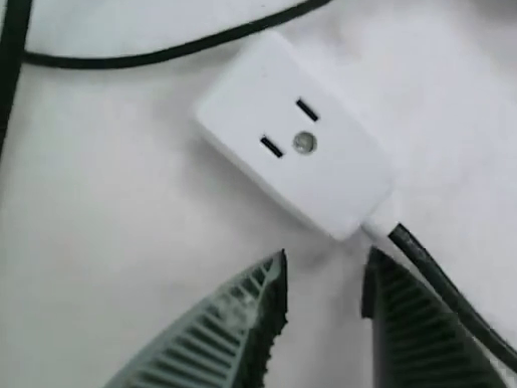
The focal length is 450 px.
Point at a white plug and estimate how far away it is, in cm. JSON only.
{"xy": [269, 116], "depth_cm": 11.0}
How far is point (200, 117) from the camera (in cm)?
10.9
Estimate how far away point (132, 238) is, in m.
0.129
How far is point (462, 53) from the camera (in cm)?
13.6
